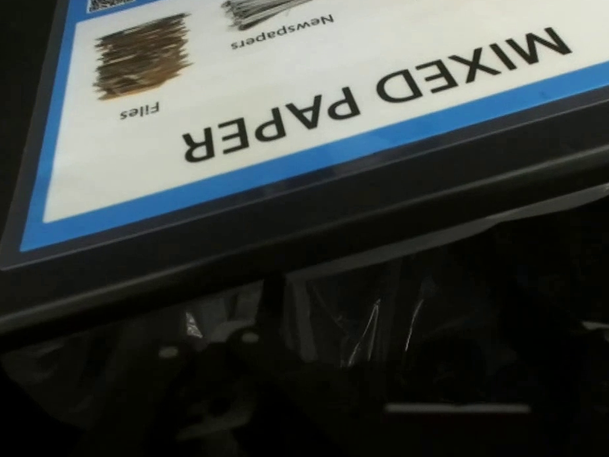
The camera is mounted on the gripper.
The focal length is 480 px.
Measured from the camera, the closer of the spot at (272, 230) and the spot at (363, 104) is the spot at (272, 230).
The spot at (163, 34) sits 23.9 cm from the camera.
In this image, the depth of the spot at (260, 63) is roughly 20.8 cm.
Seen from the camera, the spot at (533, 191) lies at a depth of 15.4 cm.
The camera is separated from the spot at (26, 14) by 28.2 cm.
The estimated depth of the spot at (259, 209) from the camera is 16.0 cm.
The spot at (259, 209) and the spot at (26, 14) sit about 22.4 cm from each other.
